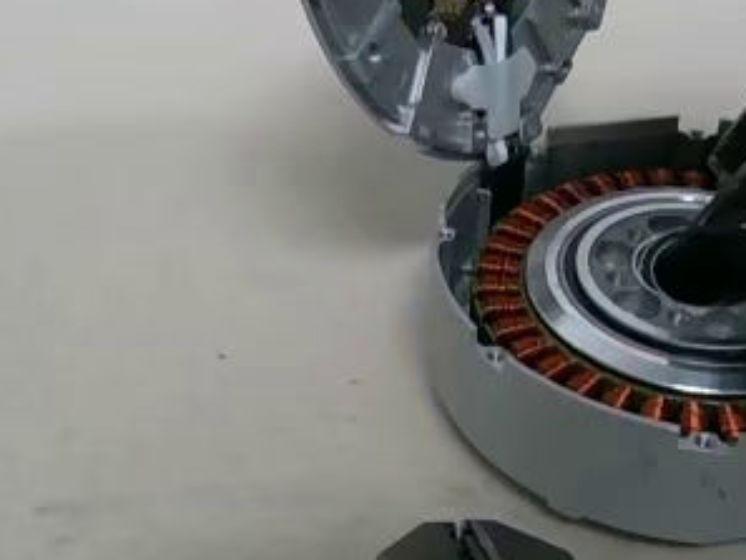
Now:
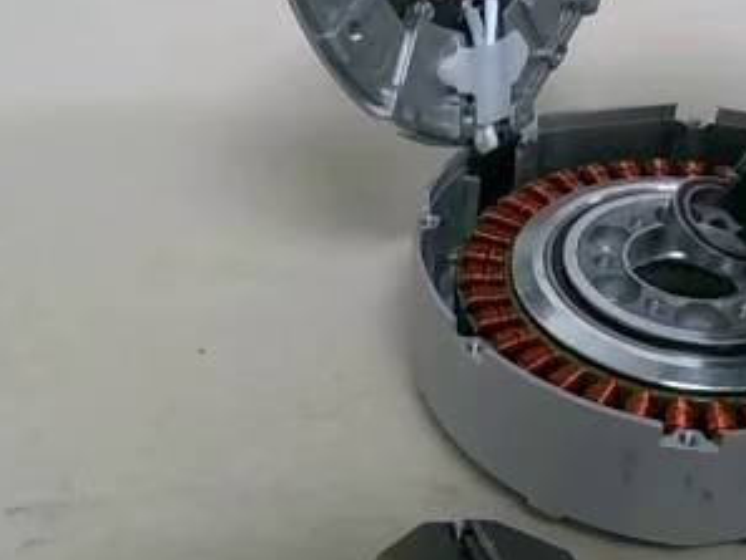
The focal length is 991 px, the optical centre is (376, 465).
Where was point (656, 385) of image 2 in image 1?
[669, 389]
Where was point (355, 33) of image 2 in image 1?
[374, 55]
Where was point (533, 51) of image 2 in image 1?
[541, 66]
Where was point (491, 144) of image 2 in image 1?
[501, 158]
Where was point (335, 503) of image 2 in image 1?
[354, 502]
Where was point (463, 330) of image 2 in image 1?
[483, 339]
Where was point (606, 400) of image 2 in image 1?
[623, 404]
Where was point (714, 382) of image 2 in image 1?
[724, 386]
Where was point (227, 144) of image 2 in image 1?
[245, 157]
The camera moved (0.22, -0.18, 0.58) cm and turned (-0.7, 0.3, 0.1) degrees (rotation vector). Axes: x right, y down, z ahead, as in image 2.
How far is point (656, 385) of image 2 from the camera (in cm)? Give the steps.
Match in image 1: (669, 389)
Lens distortion: small
Without the rotation = (669, 389) rotated by (0.7, -0.3, -0.1) degrees = (664, 376)
Parallax in y = 376 − 385 = -9 px, too small to triangulate
Depth by eye ≈ 14.7 cm
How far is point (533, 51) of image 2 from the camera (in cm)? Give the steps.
Match in image 1: (541, 66)
Lens distortion: small
Without the rotation = (541, 66) rotated by (0.7, -0.3, -0.1) degrees = (536, 52)
Parallax in x = 536 − 533 = 3 px, too small to triangulate
Depth by eye ≈ 19.0 cm
